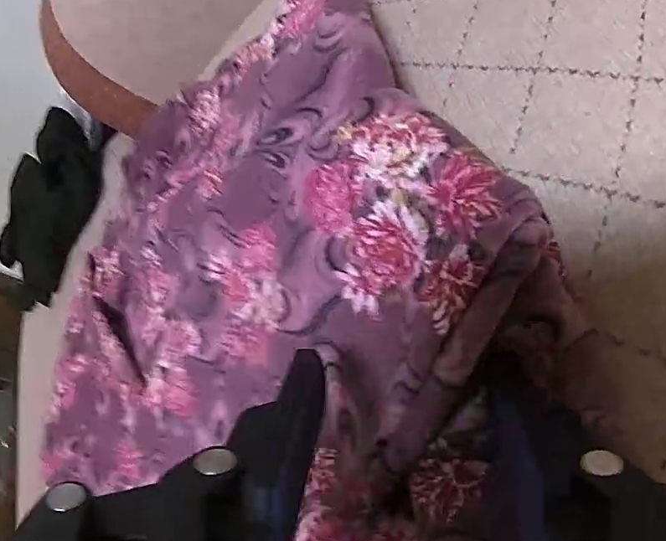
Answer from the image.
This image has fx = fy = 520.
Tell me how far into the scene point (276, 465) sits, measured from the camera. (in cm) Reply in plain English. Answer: Point (276, 465) lies at roughly 8.1 cm from the camera.
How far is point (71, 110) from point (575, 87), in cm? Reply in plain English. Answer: distance from point (71, 110) to point (575, 87) is roughly 63.8 cm
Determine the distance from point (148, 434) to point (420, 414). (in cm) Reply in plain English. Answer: Point (148, 434) and point (420, 414) are 21.0 cm apart.
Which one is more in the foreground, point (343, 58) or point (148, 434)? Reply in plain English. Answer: For point (343, 58) versus point (148, 434), closer to the camera is point (343, 58).
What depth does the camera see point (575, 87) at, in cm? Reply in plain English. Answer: Looking through the camera, point (575, 87) is about 12.4 cm away.
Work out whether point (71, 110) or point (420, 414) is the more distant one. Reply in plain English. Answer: In terms of distance to the camera, between point (71, 110) and point (420, 414) the larger belongs to point (71, 110).
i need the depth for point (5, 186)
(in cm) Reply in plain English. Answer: Point (5, 186) lies at roughly 102.5 cm from the camera.
